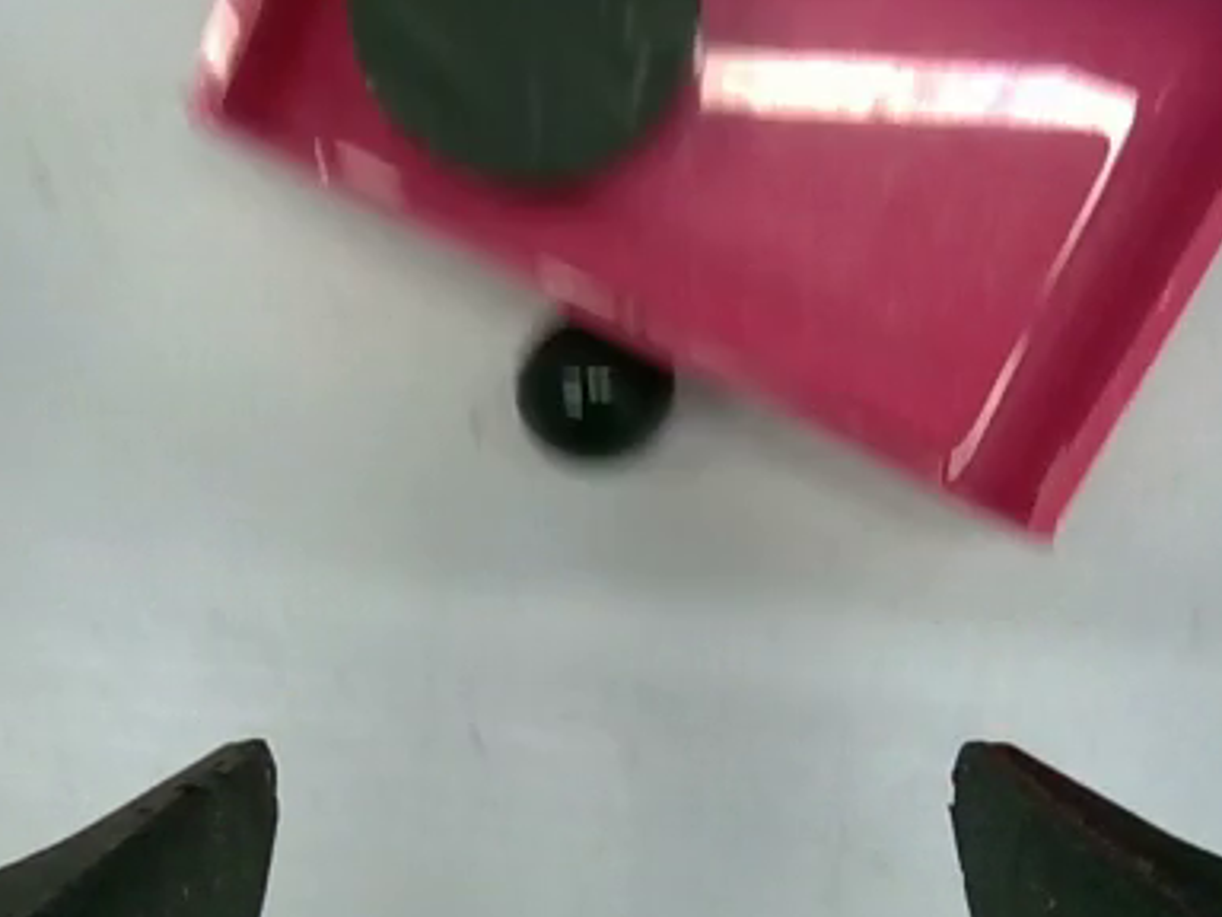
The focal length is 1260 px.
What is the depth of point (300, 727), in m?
0.275
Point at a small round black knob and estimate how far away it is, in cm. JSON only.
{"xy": [599, 393], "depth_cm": 22.7}
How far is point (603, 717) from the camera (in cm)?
27.2
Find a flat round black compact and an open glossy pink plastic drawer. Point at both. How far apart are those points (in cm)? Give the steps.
Flat round black compact: pixel (529, 4), depth ≈ 21.0 cm
Open glossy pink plastic drawer: pixel (927, 253), depth ≈ 25.1 cm
Gap across the image ≈ 8.3 cm
Depth gap = 25.1 - 21.0 = 4.1 cm
Distance = √(gap across the image² + depth gap²) = √(8.3² + 4.1²) = 9.3 cm
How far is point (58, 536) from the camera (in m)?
0.271
